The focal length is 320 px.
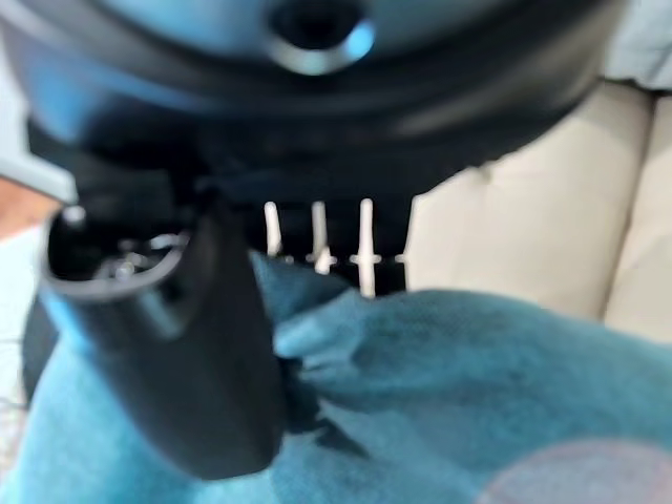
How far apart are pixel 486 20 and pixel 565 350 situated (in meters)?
0.098

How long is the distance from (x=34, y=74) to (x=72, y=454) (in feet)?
0.358

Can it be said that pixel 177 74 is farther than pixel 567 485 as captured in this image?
No

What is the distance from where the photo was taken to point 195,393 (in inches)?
2.76

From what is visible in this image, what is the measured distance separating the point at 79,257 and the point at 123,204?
0.015m

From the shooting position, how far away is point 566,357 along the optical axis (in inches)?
3.90

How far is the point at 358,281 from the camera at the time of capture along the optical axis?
5.14 inches

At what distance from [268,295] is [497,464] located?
8.9 centimetres

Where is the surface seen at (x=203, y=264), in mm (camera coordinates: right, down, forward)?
(-26, 0, 62)

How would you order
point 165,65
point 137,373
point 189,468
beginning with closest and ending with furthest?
point 165,65 < point 137,373 < point 189,468

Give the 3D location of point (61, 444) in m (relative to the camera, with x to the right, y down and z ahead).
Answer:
(-0.086, 0.057, 0.098)

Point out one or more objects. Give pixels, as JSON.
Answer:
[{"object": "cloth", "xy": [441, 399]}]

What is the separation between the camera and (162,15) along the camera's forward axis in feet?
0.126

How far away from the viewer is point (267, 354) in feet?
0.277

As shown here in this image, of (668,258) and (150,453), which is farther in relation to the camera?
(668,258)

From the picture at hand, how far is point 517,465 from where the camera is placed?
0.095m

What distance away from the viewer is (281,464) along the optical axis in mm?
99

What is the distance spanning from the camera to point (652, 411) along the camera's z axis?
90mm
